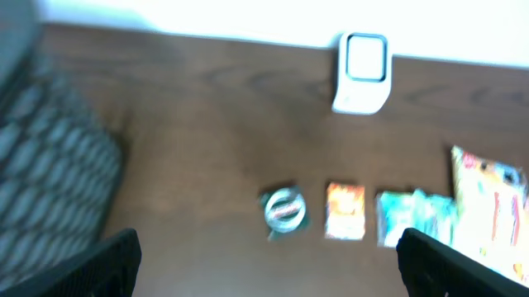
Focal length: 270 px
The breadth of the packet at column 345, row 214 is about 0.056 m.
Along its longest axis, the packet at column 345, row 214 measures 0.082 m.
